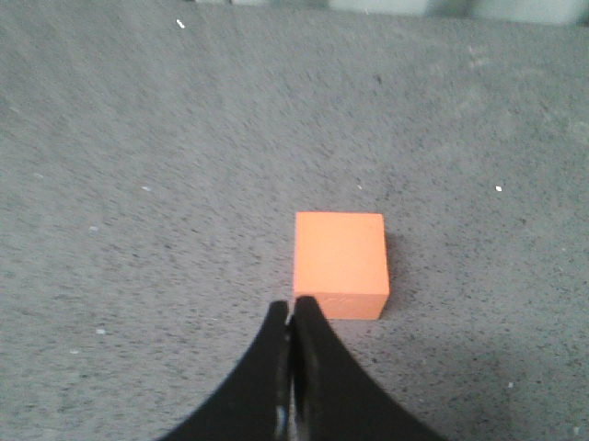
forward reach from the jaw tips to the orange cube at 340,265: 17 centimeters
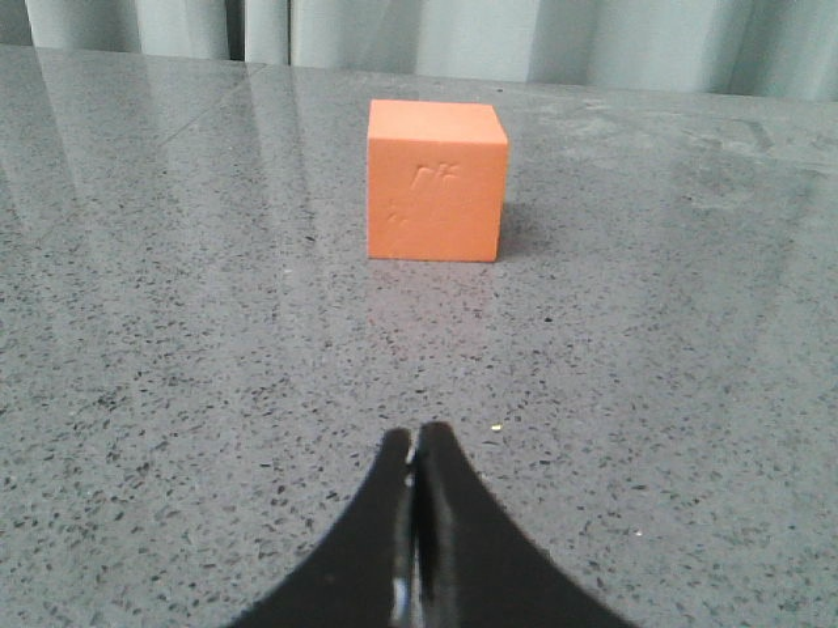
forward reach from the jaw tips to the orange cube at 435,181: 19 centimeters
